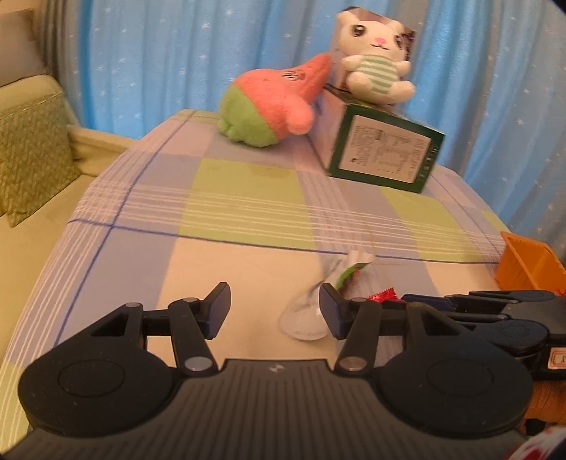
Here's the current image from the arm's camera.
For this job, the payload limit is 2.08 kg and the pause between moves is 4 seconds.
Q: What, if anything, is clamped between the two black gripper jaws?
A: Nothing
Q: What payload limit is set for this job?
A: 2.08 kg
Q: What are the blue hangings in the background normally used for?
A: Covering a window
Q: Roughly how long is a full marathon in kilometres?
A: About 42 km
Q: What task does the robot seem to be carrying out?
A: Picking up tabletop items
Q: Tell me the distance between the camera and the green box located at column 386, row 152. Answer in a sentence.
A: The green box located at column 386, row 152 sits about 404 millimetres away.
